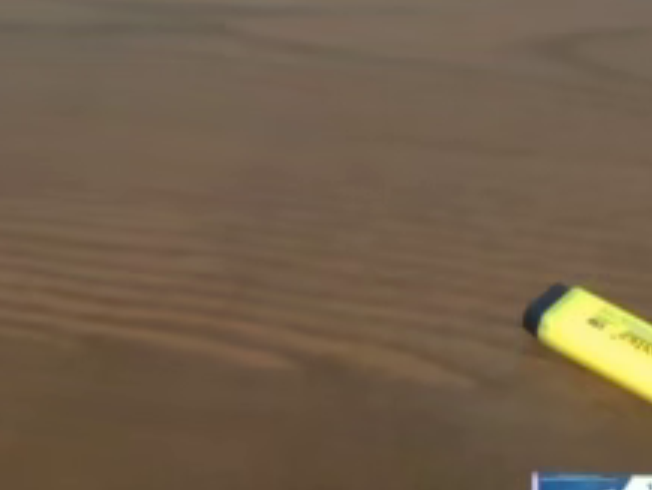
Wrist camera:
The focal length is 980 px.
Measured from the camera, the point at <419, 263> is 0.382 m away.
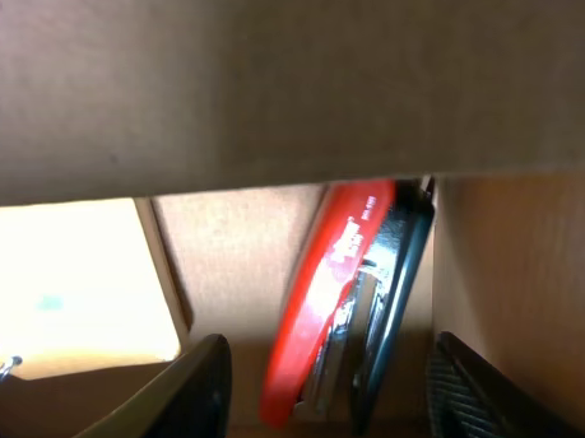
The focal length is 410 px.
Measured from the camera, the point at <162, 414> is 0.065 m away.
